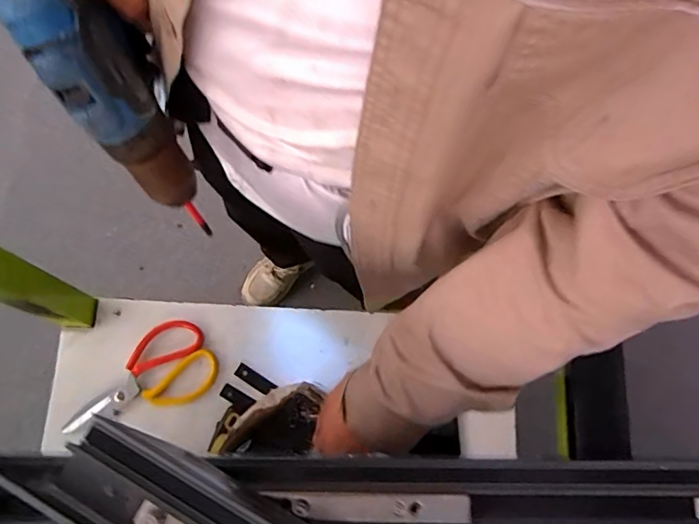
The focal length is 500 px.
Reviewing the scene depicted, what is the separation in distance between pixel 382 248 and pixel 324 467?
17.5cm

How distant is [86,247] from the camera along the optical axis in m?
1.30

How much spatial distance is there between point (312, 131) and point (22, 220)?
129.1cm

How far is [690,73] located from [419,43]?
99 mm

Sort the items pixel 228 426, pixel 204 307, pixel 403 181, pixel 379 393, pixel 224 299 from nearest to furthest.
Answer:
pixel 403 181 → pixel 379 393 → pixel 228 426 → pixel 204 307 → pixel 224 299

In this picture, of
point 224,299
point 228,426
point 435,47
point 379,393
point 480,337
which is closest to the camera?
point 435,47

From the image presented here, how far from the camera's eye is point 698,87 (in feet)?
0.61

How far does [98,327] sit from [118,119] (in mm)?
422

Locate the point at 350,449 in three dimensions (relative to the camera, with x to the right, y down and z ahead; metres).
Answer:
(0.001, 0.168, 0.434)

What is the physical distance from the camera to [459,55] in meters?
0.21

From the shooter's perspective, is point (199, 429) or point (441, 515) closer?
point (441, 515)

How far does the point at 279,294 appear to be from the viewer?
1246 millimetres

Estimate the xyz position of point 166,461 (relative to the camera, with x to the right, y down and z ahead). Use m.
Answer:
(-0.109, 0.119, 0.285)

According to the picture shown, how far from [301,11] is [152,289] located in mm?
1138

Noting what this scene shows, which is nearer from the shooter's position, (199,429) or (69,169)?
(199,429)

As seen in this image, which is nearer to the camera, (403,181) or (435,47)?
(435,47)

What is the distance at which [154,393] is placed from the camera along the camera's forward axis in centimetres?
61.9

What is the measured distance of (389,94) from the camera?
255mm

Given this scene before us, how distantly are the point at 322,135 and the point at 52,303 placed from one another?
497mm

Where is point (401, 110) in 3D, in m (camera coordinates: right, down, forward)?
(0.025, -0.074, 0.257)

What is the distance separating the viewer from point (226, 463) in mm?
340

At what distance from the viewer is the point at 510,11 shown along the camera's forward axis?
0.19 m

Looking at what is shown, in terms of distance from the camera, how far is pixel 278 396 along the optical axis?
0.56 metres
